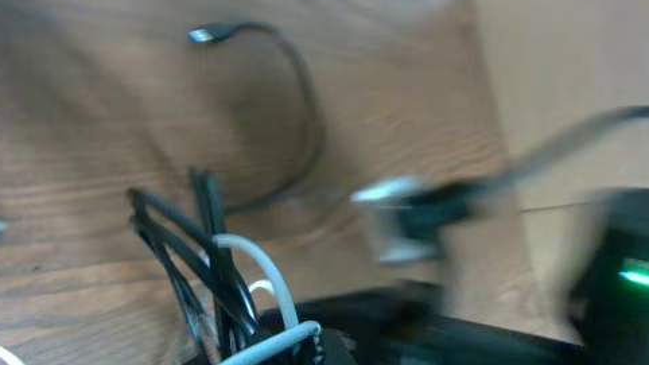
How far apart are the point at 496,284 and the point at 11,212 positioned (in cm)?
63.9

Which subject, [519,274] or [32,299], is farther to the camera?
[519,274]

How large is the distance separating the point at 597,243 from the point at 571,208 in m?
0.671

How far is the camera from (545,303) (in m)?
0.798

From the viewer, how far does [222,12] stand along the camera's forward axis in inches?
15.39

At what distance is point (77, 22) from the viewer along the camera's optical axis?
0.294 metres

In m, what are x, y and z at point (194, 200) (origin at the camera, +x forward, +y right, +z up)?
(0.333, -0.101, -0.014)

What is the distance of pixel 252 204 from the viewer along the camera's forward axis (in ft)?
1.225

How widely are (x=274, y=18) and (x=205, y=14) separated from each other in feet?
0.270

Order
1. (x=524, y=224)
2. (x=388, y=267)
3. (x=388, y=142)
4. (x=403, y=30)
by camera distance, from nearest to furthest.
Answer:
(x=388, y=267) → (x=388, y=142) → (x=403, y=30) → (x=524, y=224)

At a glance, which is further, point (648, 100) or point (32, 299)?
point (648, 100)

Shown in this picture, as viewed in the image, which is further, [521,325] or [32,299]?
[521,325]

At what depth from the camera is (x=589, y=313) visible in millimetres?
162

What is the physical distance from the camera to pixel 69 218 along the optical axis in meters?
0.266

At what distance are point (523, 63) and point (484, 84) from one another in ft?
0.224

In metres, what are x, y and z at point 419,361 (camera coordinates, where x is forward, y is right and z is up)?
(0.187, 0.040, -0.077)

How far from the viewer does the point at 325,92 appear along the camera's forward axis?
0.473 m

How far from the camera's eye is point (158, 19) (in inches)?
13.43

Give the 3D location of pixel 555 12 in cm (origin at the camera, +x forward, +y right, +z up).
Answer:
(73.2, 36.8, 27.1)

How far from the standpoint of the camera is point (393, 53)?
1.936ft

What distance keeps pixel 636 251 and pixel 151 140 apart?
29.0 cm

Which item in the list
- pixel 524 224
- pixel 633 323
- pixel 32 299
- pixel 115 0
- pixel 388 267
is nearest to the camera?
pixel 633 323

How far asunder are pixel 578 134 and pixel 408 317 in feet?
2.143
